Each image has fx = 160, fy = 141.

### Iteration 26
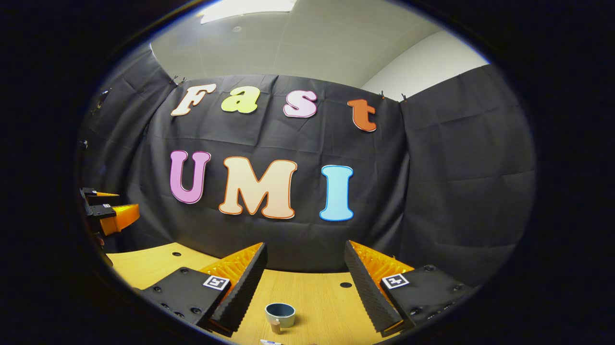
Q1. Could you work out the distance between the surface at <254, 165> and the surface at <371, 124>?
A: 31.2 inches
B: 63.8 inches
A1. A: 31.2 inches


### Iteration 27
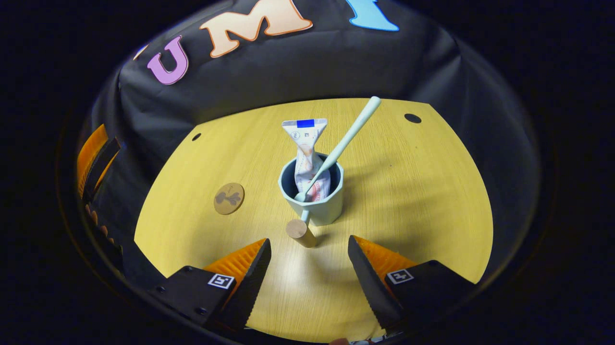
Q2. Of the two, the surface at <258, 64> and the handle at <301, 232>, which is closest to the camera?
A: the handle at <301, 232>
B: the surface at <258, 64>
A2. A: the handle at <301, 232>

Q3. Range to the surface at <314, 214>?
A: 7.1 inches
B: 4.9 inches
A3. A: 7.1 inches

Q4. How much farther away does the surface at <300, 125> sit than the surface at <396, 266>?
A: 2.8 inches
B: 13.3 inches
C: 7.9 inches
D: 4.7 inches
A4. A: 2.8 inches

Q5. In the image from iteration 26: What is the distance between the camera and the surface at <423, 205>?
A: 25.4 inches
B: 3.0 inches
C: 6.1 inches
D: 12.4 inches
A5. A: 25.4 inches

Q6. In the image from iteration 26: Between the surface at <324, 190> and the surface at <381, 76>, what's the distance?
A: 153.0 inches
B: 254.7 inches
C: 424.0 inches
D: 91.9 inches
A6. D: 91.9 inches

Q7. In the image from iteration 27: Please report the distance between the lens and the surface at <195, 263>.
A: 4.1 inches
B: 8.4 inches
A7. B: 8.4 inches

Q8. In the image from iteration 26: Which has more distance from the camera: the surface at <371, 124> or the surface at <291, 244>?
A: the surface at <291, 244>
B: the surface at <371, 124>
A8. B: the surface at <371, 124>

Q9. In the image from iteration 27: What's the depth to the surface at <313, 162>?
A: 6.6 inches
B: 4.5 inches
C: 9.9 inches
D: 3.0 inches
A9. A: 6.6 inches

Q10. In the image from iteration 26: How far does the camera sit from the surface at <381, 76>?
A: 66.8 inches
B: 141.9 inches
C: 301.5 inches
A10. A: 66.8 inches

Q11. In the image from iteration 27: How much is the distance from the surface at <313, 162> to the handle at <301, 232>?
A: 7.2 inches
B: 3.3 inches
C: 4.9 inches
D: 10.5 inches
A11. B: 3.3 inches

